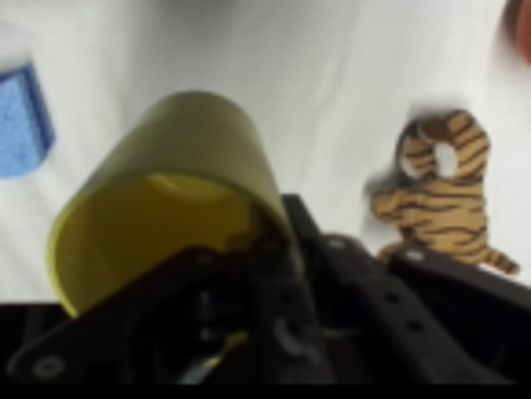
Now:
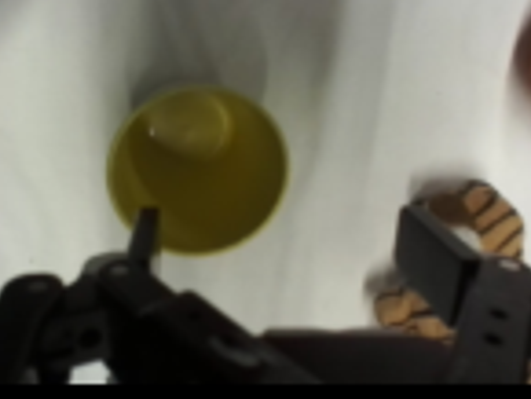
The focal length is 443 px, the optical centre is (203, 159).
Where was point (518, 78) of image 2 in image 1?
[503, 32]
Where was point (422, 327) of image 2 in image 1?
[405, 217]
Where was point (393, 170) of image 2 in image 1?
[397, 98]
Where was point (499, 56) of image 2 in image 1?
[492, 13]
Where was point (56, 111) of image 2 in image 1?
[144, 36]
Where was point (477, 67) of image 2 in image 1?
[474, 21]
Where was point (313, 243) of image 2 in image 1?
[328, 152]
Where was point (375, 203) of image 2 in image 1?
[380, 124]
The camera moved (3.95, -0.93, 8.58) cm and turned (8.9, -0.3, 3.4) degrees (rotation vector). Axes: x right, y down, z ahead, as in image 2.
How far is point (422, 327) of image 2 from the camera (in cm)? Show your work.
In image 1: (405, 217)
Lens distortion: small
Corrected for the turn = (405, 217) rotated by (-8.9, 0.3, -3.4) degrees = (419, 276)
Shift in y = 276 - 327 = -51 px
Pixels from centre = 276 - 159 = 117 px
Depth = (focal length * move down - pixels from centre * move ahead) / shift = (443 * (-0.93) - 117 * 8.58) / (-51) = (-411.99 - 1003.86) / (-51) = -1415.85 / (-51) = 27.8 cm
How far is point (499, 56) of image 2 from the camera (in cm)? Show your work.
In image 1: (492, 13)
Lens distortion: small
Corrected for the turn = (492, 13) rotated by (-8.9, 0.3, -3.4) degrees = (477, 70)
Shift in x = 477 - 499 = -22 px
Pixels from centre = 477 - 203 = 274 px
Depth = (focal length * move right - pixels from centre * move ahead) / shift = (443 * 3.95 - 274 * 8.58) / (-22) = (1749.85 - 2350.92) / (-22) = -601.07 / (-22) = 27.3 cm
